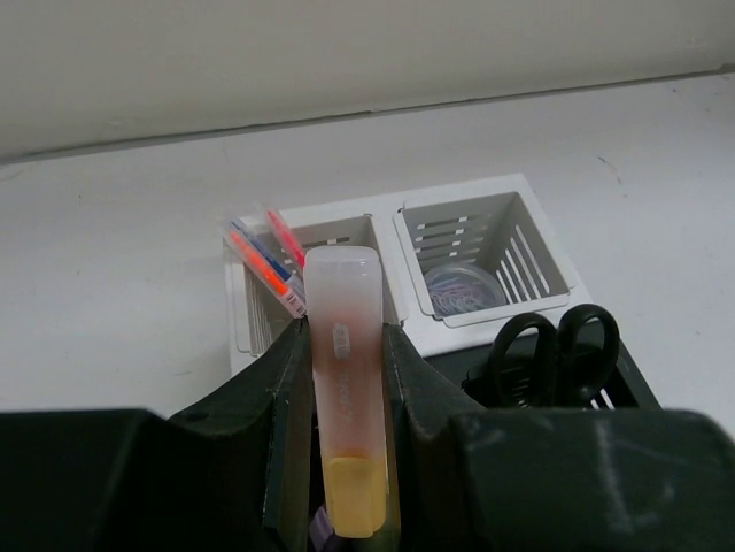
Input: In the camera image, does the scissors fail to be on the gripper's right?
Output: no
Input: Would the centre of the photo get closer to the scissors if the scissors were nudged slightly leftward?
Output: yes
